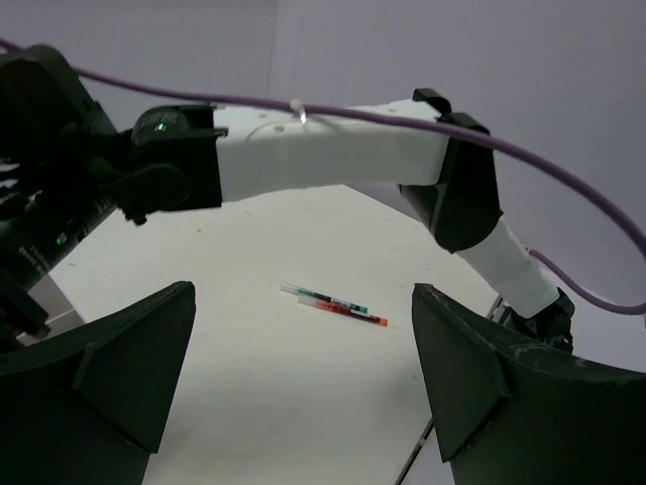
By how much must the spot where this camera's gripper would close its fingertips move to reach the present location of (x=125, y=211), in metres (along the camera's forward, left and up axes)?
(0.121, 0.125, 0.041)

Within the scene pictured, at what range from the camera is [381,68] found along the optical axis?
2.786 ft

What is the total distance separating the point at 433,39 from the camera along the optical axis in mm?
768

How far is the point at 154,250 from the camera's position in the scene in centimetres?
65.0

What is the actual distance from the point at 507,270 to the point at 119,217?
62.2cm

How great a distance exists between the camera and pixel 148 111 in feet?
0.964

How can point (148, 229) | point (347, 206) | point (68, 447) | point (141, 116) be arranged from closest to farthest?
point (68, 447), point (141, 116), point (148, 229), point (347, 206)

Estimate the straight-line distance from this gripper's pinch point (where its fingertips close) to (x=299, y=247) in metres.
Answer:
0.577

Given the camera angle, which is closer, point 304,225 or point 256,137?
point 256,137

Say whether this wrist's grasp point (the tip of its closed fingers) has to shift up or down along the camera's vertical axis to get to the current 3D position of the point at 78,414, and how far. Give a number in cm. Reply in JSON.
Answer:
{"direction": "down", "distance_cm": 1.7}

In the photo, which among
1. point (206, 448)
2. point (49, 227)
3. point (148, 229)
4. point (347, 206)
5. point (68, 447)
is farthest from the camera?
point (347, 206)

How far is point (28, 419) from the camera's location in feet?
0.213

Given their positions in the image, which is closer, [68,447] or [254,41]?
[68,447]

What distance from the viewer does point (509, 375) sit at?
0.073 m

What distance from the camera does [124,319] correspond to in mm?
103

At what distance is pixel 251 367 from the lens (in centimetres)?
50.5

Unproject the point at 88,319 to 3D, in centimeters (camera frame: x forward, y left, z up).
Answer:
(51.7, 29.9, -9.6)

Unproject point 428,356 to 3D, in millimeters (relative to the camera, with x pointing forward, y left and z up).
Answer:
(125, -36, -35)

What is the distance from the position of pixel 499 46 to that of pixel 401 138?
0.564 m

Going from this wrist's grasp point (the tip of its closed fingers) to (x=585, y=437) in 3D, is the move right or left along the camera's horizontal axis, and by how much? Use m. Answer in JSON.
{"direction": "right", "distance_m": 0.044}

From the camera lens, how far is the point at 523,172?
765 mm

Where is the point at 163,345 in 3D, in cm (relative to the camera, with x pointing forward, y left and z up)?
(12.0, 4.6, -3.0)

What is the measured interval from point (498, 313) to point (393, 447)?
339 millimetres

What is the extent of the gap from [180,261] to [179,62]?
0.433m

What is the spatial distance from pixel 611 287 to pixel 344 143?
728mm
